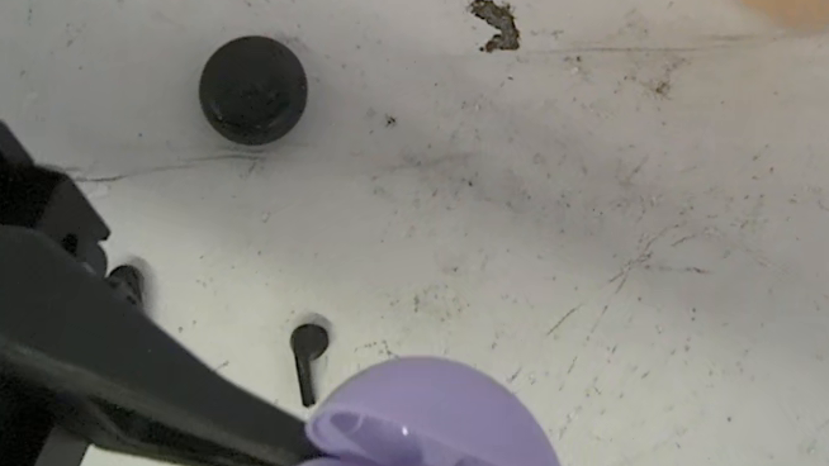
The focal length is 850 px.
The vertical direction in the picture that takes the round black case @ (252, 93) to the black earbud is down.
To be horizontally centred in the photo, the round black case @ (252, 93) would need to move right.
